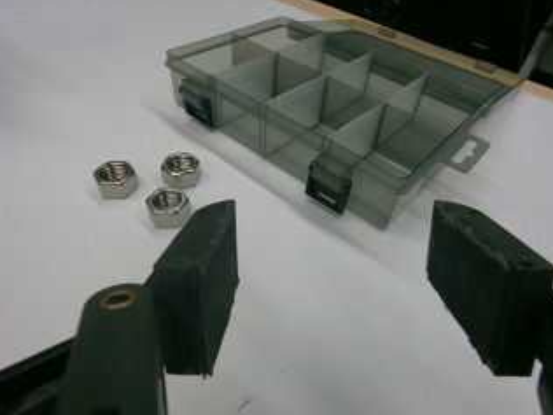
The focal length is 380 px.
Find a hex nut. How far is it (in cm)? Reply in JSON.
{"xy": [181, 165], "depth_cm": 23.9}
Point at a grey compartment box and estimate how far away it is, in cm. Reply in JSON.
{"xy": [340, 140], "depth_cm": 22.6}
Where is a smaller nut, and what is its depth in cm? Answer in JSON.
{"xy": [116, 179], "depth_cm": 22.8}
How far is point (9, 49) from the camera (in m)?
0.34
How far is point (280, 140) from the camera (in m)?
0.24
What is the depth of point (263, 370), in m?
0.16
